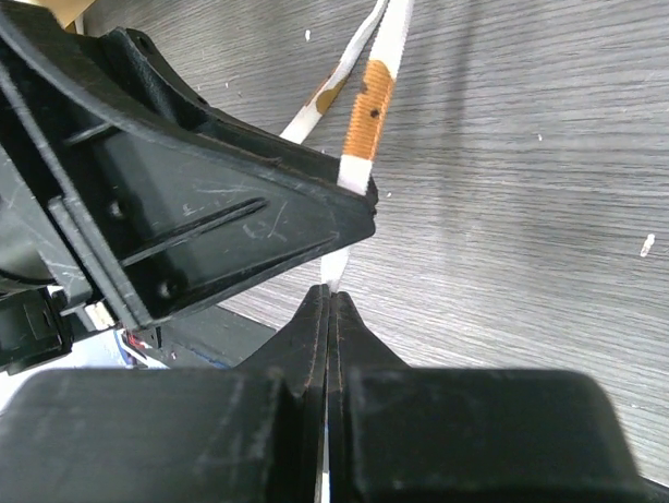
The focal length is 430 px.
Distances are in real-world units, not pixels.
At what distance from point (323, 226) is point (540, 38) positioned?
0.107 m

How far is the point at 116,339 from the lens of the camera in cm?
57.0

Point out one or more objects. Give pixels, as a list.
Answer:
- tie [368, 117]

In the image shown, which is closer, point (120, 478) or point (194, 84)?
point (120, 478)

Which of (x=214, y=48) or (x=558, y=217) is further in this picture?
(x=214, y=48)

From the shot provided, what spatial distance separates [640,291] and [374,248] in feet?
0.398

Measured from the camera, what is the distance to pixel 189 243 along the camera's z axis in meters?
0.140

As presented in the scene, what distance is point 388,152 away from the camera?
212 millimetres

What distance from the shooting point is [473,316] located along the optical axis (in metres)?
0.204

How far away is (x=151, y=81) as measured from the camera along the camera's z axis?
15.9 centimetres

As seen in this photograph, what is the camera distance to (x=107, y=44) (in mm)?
155

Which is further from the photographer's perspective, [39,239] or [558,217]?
[558,217]

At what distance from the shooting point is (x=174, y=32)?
304 millimetres

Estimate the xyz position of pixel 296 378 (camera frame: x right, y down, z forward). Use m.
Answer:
(-0.006, 0.022, 0.073)

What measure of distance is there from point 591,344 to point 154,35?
35.1 cm

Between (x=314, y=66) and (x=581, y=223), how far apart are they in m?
0.153

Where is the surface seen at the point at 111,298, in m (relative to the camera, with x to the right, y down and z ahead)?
(-0.069, 0.015, 0.133)

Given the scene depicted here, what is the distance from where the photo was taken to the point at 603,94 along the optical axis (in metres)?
0.146
